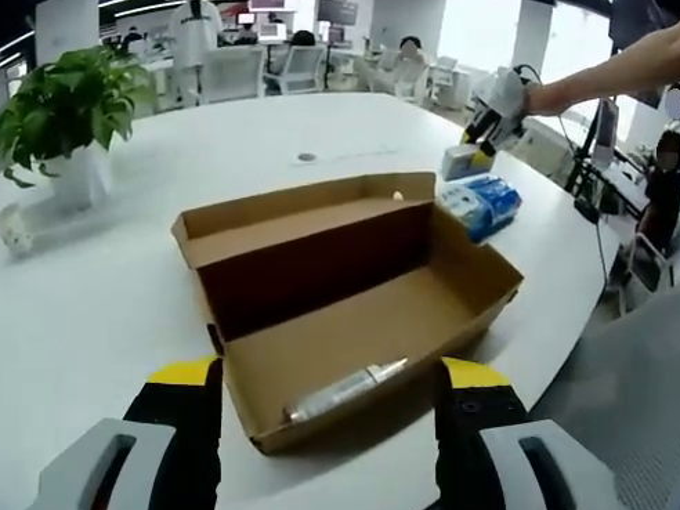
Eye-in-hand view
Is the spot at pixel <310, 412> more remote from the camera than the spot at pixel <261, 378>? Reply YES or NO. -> NO
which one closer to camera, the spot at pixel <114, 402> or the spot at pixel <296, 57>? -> the spot at pixel <114, 402>
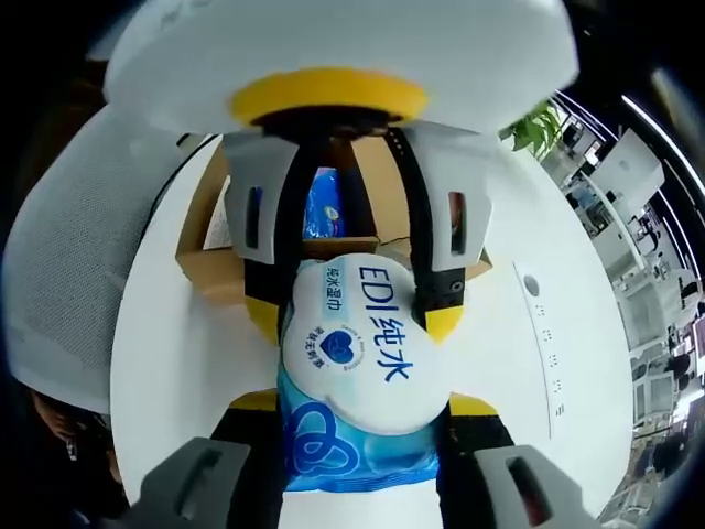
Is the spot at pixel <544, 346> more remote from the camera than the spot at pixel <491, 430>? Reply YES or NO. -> YES
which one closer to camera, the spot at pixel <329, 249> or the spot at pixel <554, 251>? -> the spot at pixel <329, 249>
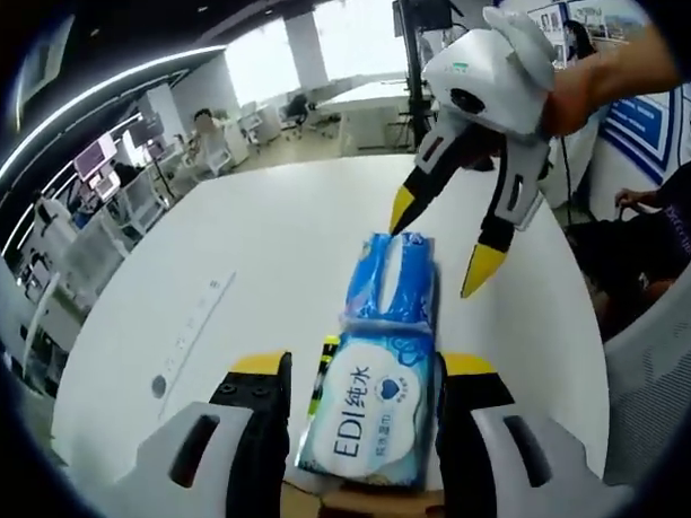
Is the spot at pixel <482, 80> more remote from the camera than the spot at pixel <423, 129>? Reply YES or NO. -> NO
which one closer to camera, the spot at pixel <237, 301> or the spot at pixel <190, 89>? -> the spot at pixel <237, 301>
